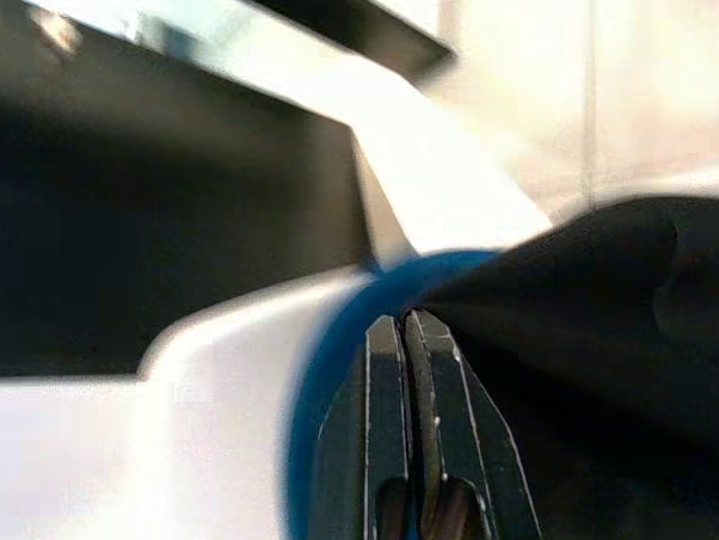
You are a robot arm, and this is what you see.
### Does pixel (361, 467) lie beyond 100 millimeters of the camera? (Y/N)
N

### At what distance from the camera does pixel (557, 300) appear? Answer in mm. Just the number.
114

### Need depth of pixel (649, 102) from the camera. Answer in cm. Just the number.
80.9

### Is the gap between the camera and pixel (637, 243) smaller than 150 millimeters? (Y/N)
Y

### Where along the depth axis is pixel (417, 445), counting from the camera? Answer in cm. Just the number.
7.1

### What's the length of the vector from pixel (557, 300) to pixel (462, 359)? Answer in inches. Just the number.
1.7

